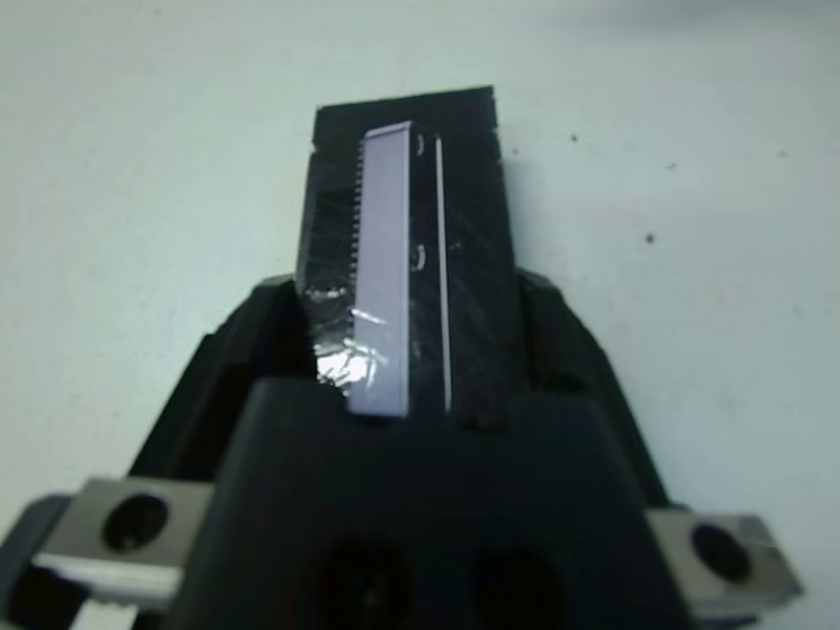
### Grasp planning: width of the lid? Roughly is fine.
Approximately 2in

